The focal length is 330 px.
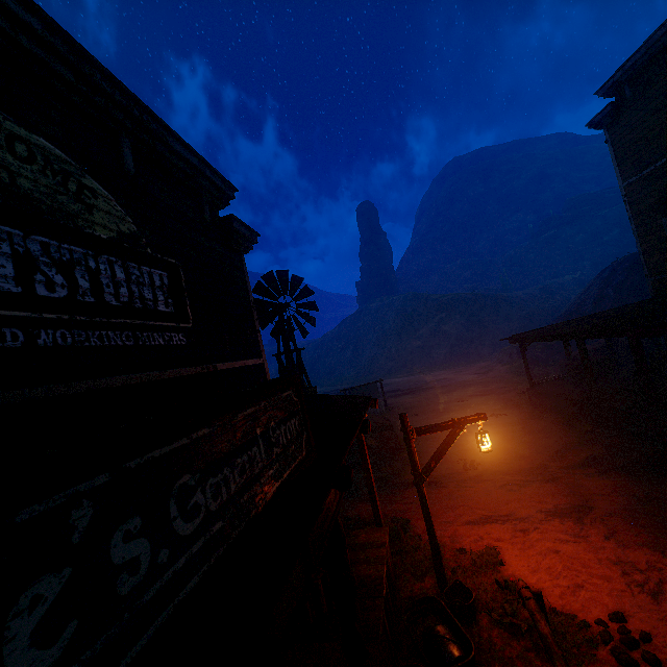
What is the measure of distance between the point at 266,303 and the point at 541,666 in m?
10.7

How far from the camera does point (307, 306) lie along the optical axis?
13109mm

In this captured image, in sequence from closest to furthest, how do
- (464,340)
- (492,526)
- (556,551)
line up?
(556,551) → (492,526) → (464,340)

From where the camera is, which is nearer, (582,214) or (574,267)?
(574,267)

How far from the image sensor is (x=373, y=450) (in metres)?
14.0

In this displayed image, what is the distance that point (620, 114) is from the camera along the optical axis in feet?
43.0

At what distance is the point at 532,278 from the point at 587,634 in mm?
75095

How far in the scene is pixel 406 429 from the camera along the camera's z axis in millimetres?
6441

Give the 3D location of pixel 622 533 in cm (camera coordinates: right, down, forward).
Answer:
(590, 407, 681)

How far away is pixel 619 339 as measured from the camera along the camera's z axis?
20.7m

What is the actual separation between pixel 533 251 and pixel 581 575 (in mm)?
78872

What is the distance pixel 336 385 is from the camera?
54750 mm

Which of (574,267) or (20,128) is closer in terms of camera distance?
(20,128)

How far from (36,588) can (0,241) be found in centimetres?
323

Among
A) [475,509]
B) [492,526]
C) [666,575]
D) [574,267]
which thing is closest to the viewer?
[666,575]

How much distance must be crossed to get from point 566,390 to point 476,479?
25.7 feet

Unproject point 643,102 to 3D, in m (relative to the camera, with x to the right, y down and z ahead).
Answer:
(11.33, -8.44, 12.19)

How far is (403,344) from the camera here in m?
51.8

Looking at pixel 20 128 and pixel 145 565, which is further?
pixel 20 128

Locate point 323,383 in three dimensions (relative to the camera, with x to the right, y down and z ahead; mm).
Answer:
(-1869, 9347, 62969)

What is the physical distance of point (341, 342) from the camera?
72562mm

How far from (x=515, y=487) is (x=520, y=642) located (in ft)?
16.9

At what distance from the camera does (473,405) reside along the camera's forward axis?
20000 mm
